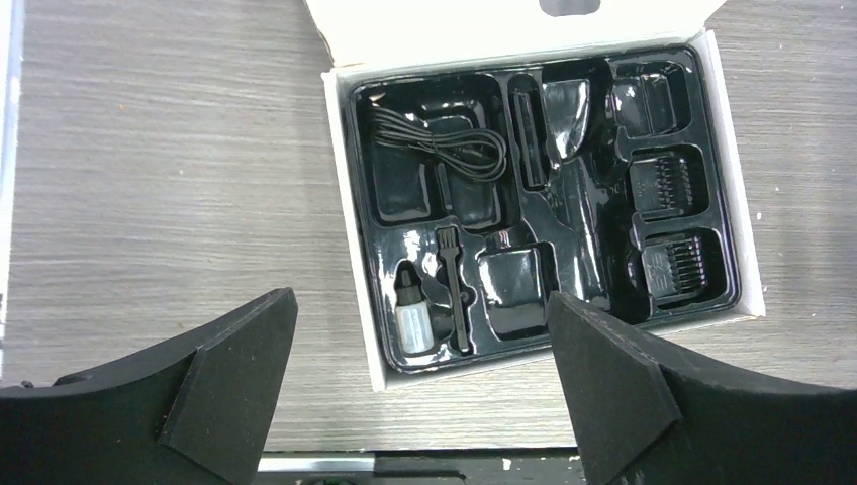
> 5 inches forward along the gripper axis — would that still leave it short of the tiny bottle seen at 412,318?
No
